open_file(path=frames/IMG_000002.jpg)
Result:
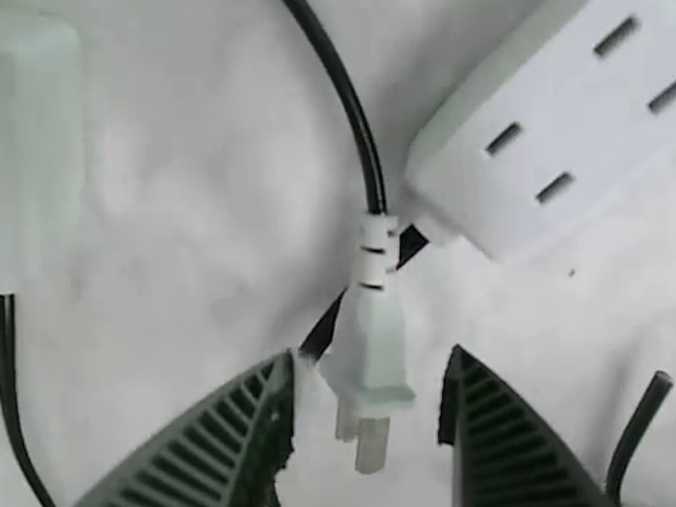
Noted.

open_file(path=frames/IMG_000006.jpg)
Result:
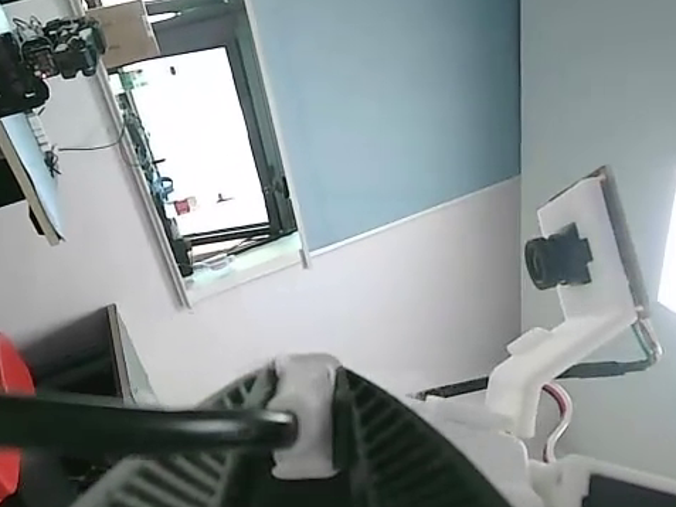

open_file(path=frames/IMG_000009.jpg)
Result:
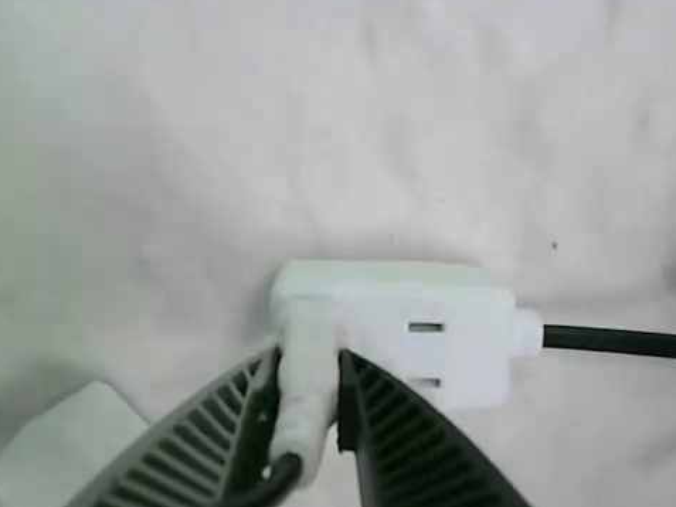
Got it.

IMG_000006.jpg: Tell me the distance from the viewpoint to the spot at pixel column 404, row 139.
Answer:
89.4 inches
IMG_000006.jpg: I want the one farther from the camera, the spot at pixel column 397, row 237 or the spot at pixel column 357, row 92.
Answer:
the spot at pixel column 397, row 237
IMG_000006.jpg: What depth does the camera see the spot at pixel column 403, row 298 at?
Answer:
104.4 inches
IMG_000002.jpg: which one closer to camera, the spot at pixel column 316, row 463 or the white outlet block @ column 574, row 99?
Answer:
the white outlet block @ column 574, row 99
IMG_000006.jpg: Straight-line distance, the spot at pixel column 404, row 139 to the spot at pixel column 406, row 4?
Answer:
17.5 inches
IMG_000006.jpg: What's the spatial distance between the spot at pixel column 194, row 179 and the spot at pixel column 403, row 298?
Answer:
38.9 inches
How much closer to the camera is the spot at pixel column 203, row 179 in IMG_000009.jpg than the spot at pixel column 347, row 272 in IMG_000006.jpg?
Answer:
92.6 inches
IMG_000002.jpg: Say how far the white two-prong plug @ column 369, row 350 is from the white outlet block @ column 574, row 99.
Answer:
2.4 inches
